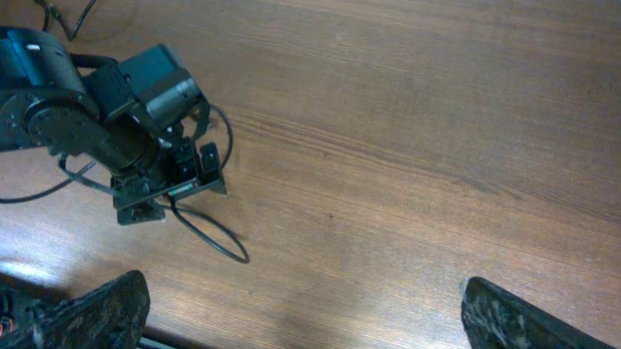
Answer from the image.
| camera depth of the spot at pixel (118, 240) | 489 millimeters |
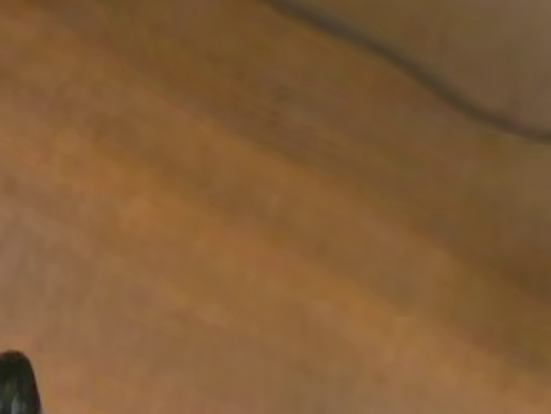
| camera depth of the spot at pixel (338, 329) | 347 millimeters |
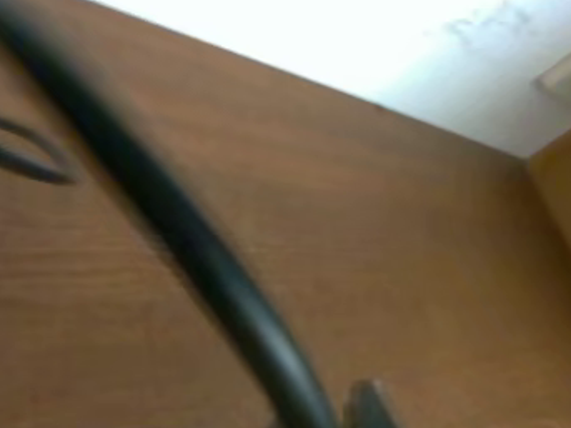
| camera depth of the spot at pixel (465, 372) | 498 millimeters |
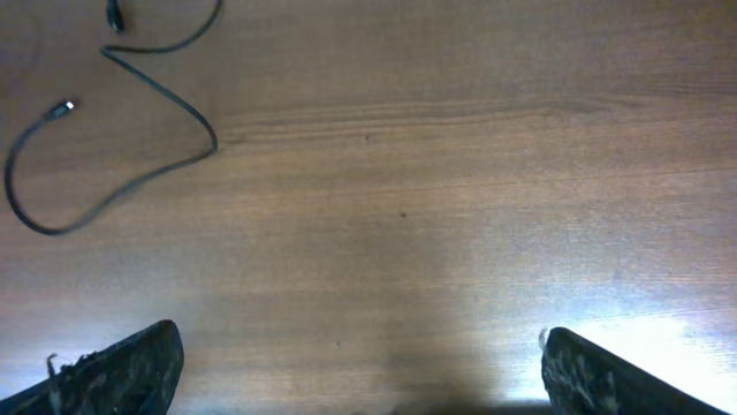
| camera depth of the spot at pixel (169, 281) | 441 millimeters |
